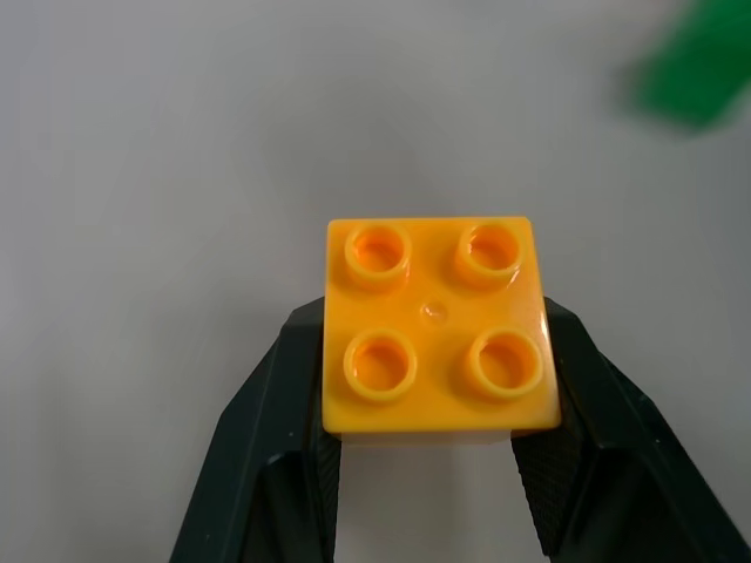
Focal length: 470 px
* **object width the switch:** No switch visible.
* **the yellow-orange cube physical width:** 1.3 inches.
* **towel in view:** No.
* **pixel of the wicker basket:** Not visible.
